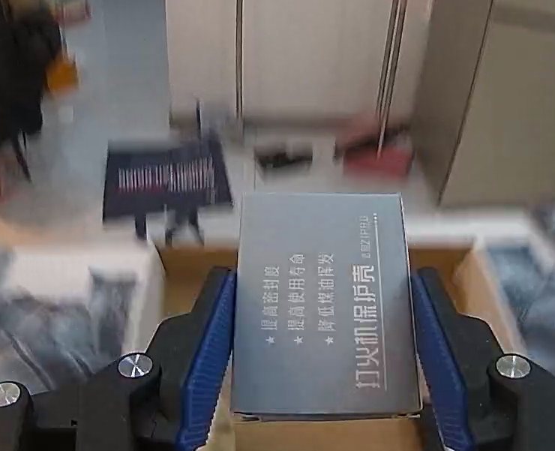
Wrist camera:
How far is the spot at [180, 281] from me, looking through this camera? 337 mm.
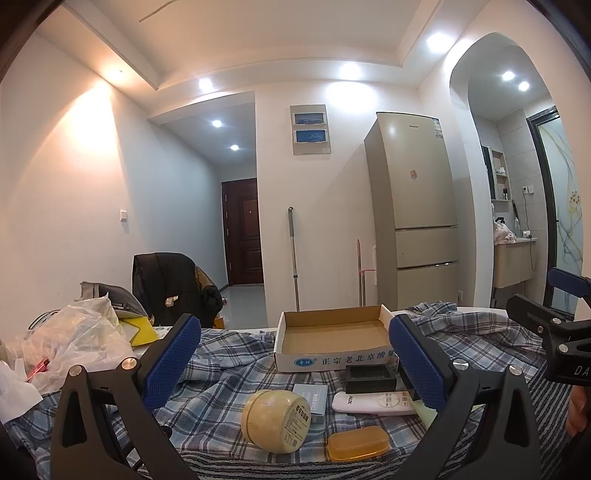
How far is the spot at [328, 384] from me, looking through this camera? 298 mm.
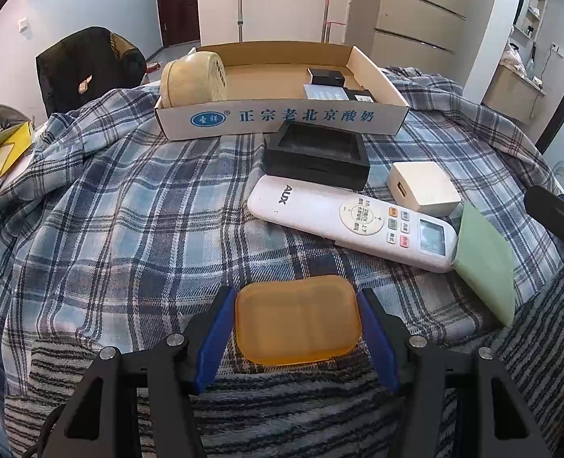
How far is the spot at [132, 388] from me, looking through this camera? 59 mm.
